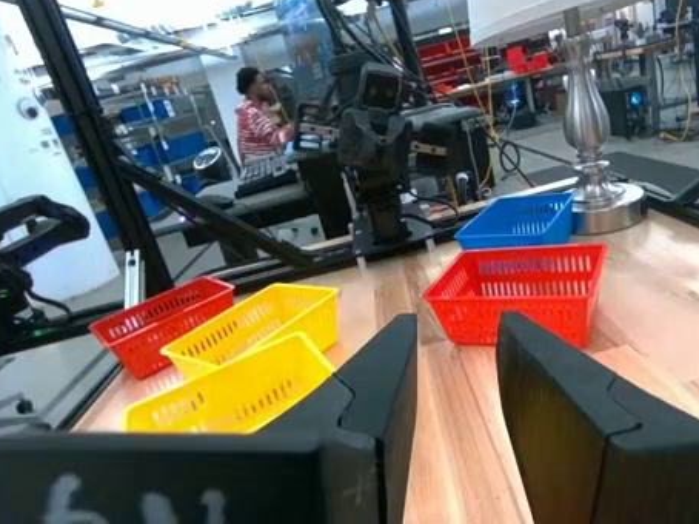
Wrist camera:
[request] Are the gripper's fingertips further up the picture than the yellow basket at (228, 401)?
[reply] Yes.
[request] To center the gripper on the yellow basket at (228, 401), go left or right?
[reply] Left, that's it.
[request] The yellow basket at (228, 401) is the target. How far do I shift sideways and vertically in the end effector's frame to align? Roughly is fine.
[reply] It's 16 cm to the left and 21 cm down.
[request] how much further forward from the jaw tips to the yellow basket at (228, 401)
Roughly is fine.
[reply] 25 cm.
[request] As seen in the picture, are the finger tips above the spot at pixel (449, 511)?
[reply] Yes.
